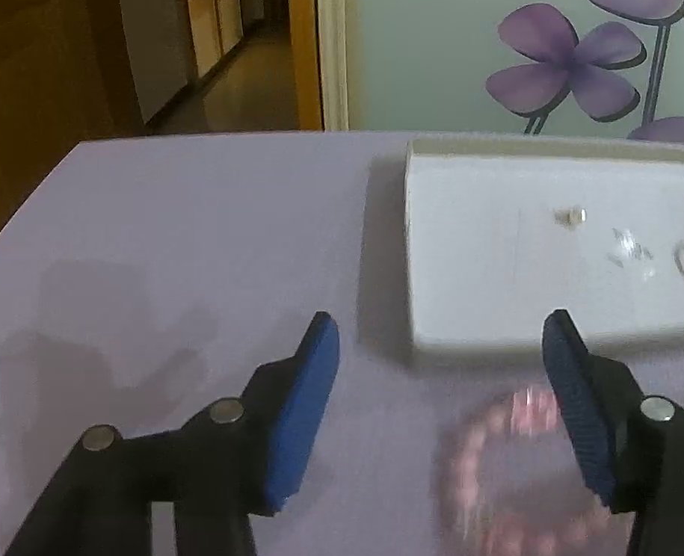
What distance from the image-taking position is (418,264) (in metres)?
0.269

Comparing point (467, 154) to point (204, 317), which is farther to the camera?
point (467, 154)

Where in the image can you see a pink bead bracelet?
(474,469)

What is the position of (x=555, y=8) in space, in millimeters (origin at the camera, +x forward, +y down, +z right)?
(547, -403, 309)

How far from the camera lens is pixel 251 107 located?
2.277 metres

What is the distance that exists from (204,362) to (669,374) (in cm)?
24.5

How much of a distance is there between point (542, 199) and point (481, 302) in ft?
0.368

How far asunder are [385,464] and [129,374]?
0.143m

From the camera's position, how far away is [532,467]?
17.7 centimetres

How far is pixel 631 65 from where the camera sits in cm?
58.4

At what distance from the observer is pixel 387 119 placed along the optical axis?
2.381ft

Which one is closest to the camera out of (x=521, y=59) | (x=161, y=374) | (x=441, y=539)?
(x=441, y=539)

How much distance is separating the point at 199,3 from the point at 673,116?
2.541 metres

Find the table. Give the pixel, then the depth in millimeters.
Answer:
(182, 245), 304 millimeters

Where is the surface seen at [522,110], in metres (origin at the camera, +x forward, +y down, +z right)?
(0.681, -0.276, 0.294)

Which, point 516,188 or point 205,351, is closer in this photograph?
point 205,351

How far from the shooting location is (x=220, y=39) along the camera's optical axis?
266.2 centimetres

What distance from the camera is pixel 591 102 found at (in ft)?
2.119

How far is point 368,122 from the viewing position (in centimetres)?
73.5
